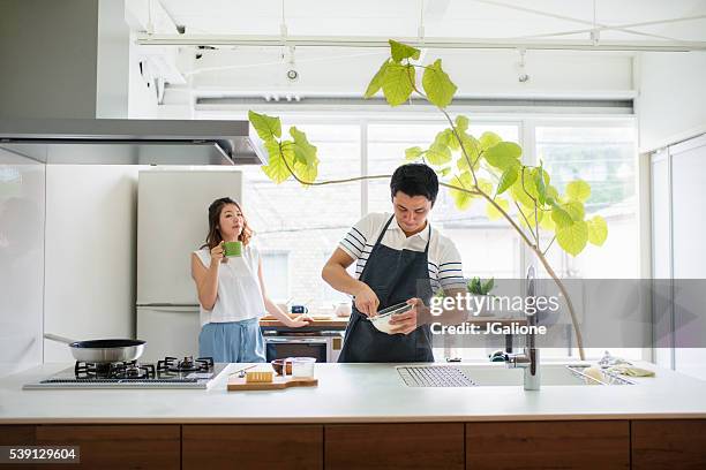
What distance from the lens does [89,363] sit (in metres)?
2.30

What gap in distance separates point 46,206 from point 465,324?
75.0 inches

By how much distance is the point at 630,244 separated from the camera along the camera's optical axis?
18.4 ft

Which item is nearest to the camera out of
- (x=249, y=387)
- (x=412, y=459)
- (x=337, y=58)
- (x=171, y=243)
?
(x=412, y=459)

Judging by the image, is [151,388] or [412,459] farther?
[151,388]

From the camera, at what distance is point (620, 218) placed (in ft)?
18.6

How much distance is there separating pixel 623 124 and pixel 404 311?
13.5 feet

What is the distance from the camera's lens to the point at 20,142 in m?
2.32

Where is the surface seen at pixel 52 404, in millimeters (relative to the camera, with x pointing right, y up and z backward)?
(-836, -473, -1870)

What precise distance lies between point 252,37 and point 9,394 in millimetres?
2537

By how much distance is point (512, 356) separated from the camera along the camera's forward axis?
2.15 metres

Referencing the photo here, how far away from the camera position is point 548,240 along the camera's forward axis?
5.75m

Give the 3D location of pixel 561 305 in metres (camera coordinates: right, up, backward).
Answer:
(0.73, -0.25, -2.35)

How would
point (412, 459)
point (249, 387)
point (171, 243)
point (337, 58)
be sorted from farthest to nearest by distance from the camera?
point (337, 58)
point (171, 243)
point (249, 387)
point (412, 459)

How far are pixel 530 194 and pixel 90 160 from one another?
179cm

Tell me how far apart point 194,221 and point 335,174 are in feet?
5.45

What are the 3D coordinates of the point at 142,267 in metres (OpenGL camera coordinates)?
(-1.32, -0.21, -4.23)

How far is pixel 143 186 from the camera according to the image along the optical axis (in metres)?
4.27

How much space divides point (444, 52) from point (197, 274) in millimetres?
2874

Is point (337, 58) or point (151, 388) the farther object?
point (337, 58)

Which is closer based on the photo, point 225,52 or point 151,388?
point 151,388

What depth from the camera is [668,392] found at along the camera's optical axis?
2.07 metres

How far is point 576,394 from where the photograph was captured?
79.8 inches
